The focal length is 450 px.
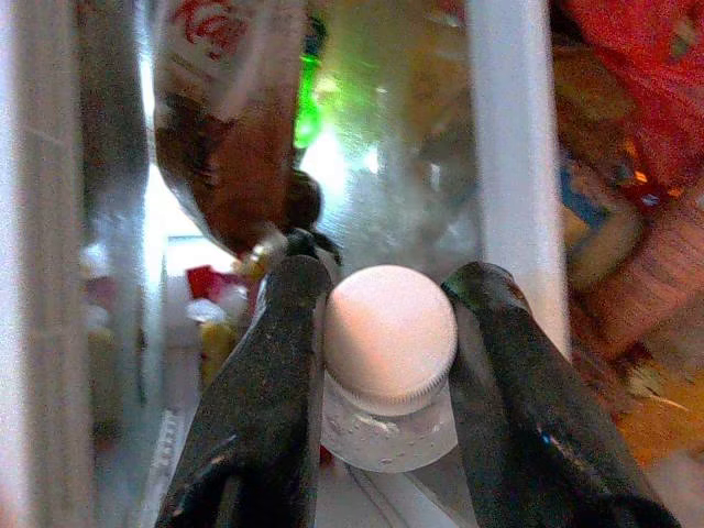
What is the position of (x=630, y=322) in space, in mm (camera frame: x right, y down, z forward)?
(165, 36, 268)

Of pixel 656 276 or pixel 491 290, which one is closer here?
pixel 491 290

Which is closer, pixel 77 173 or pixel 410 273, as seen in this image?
pixel 410 273

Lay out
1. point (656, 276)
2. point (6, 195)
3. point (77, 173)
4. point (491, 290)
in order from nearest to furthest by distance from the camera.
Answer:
point (491, 290) < point (6, 195) < point (77, 173) < point (656, 276)

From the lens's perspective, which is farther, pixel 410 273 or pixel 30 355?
pixel 30 355

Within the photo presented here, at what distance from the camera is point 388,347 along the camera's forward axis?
8.4cm

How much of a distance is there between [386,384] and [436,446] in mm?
26

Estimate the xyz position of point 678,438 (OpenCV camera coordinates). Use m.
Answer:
(0.192, 0.105, 0.266)

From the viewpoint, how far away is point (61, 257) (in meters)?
0.13

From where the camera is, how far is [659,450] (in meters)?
0.27

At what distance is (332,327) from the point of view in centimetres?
8.6

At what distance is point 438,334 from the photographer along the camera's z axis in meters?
0.09

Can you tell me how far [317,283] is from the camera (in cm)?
8.6

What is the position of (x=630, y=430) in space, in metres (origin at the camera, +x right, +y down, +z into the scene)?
(0.169, 0.104, 0.274)

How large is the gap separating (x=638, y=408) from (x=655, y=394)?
0.01m

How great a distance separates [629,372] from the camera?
277 millimetres

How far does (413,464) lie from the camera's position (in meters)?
0.10

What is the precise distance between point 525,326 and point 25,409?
0.13m

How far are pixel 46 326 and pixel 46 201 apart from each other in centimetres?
3.5

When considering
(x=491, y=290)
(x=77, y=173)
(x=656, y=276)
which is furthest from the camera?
(x=656, y=276)

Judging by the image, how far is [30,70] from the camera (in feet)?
0.40

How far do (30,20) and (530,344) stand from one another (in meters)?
0.15
